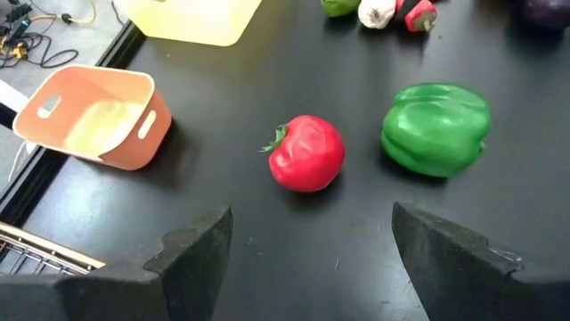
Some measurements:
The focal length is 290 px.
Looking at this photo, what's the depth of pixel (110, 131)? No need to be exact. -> 36 centimetres
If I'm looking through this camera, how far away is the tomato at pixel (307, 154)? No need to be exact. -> 24 centimetres
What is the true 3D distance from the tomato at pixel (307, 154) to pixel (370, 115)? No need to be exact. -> 12 centimetres
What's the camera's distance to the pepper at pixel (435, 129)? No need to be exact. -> 22 centimetres
